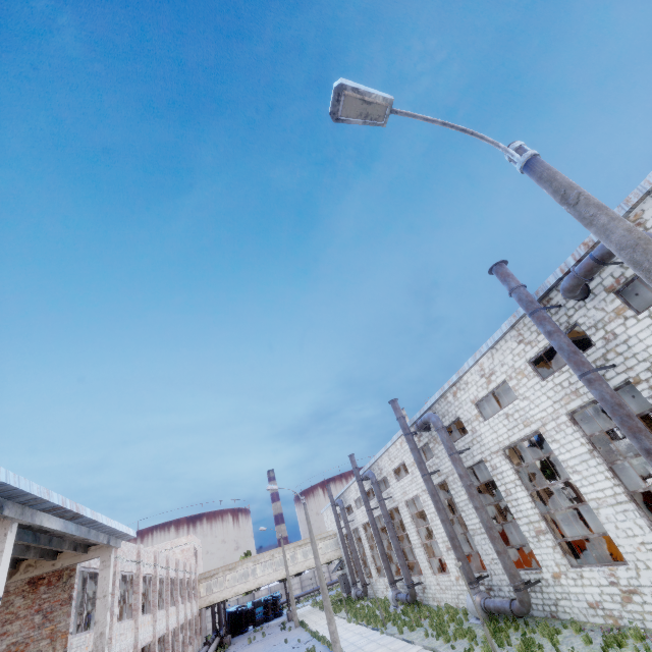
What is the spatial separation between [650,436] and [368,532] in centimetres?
3497

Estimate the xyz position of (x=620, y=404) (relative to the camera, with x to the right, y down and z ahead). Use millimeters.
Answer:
(9414, 2520, 10406)

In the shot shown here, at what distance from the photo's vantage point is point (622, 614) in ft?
39.7

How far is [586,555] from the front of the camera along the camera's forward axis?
20.1 metres

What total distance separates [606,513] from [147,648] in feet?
89.0

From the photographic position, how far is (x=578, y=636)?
41.3ft

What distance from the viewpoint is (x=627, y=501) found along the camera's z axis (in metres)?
11.5

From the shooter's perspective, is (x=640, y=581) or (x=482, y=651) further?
(x=482, y=651)

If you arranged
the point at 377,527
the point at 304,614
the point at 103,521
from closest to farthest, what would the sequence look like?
1. the point at 103,521
2. the point at 377,527
3. the point at 304,614

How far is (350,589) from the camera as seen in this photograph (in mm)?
44406

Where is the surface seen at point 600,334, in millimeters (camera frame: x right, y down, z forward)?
(9850, 311, 11695)

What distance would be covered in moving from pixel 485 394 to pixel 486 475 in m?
31.6

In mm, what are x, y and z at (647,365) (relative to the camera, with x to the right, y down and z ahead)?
(10368, 1265, 10516)

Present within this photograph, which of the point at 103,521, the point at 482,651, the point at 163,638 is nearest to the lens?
the point at 103,521

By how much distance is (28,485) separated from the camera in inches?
278

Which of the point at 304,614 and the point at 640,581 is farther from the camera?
the point at 304,614

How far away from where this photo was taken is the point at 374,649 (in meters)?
19.5

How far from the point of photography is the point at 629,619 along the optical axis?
469 inches

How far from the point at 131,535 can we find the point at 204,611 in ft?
148

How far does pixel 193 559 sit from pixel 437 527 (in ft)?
114

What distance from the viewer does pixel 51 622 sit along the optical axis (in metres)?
11.8

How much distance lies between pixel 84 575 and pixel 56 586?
5.77 meters

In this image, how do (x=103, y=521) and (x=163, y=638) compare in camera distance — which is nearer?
(x=103, y=521)
